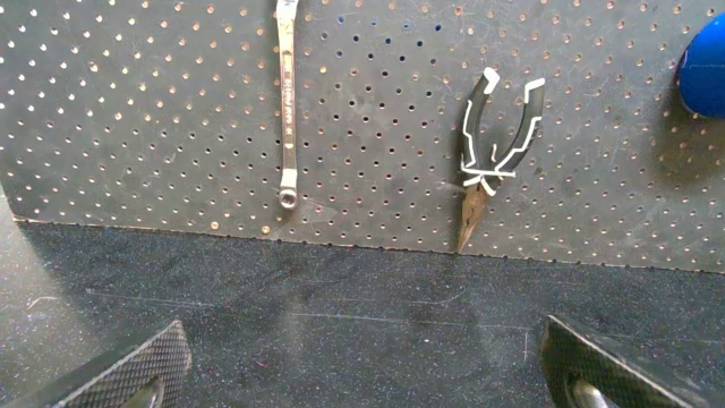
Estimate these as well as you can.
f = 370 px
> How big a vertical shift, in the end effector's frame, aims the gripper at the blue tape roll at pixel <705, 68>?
up: 42 millimetres
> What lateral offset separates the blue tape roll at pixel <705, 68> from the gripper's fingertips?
right: 260 millimetres
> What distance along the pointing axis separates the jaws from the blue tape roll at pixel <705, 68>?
252 millimetres
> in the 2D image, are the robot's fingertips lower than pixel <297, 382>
no
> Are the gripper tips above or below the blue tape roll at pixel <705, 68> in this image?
below
